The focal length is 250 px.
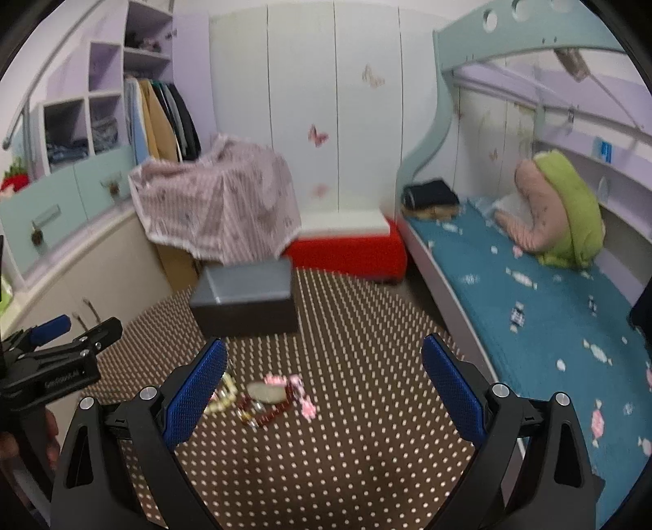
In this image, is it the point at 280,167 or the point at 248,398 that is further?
the point at 280,167

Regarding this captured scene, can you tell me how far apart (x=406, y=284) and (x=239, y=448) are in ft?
4.906

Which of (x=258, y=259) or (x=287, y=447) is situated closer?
(x=287, y=447)

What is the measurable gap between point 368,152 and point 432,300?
98.8 centimetres

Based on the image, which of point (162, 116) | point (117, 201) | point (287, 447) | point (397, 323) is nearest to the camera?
point (287, 447)

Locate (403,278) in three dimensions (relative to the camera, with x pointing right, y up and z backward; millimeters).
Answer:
(538, -45, -1600)

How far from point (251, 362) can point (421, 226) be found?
122.2 centimetres

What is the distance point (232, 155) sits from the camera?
1.237m

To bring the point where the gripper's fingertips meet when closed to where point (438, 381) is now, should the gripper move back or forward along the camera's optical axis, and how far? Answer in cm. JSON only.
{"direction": "back", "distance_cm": 3.8}

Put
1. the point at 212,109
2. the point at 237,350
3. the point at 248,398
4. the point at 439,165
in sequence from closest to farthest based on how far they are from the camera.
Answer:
the point at 248,398 → the point at 237,350 → the point at 212,109 → the point at 439,165

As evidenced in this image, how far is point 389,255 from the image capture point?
55.74 inches

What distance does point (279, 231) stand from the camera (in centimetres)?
130.1

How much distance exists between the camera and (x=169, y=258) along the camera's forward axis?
999 millimetres

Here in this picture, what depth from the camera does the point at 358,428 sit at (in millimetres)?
223

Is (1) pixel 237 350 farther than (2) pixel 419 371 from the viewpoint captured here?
Yes

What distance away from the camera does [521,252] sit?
1.009 meters

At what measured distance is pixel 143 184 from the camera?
83.5cm

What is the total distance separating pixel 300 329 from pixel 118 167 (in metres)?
1.088

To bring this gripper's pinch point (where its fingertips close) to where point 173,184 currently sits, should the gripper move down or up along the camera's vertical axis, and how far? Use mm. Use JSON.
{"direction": "up", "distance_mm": 371}

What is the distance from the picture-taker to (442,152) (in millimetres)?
1373

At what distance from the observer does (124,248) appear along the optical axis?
0.771 metres

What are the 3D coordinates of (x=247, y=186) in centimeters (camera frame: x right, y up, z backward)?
(-29.5, 34.5, -94.7)

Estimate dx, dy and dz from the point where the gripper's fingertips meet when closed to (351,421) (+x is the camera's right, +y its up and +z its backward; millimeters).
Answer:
(30, -120, -100)

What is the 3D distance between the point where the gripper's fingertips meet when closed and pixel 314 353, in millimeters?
196

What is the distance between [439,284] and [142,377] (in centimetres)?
102.7

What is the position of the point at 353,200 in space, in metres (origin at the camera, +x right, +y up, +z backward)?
(0.209, 0.467, -1.606)

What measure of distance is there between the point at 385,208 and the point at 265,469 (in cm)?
164.4
